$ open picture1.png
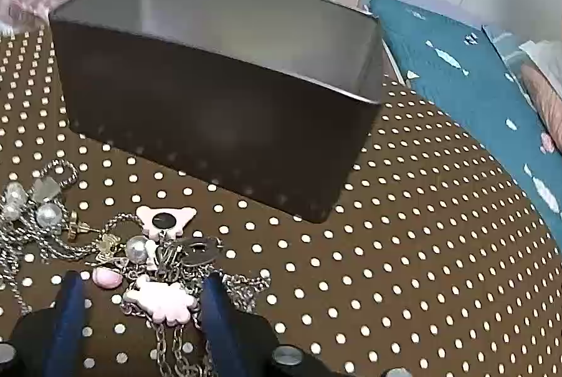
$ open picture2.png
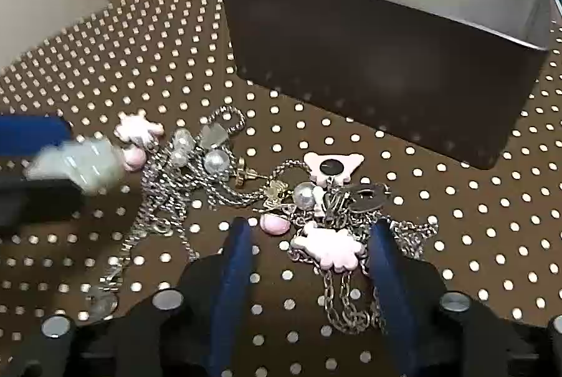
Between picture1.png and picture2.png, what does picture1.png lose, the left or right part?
left

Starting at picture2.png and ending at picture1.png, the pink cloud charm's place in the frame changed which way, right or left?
left

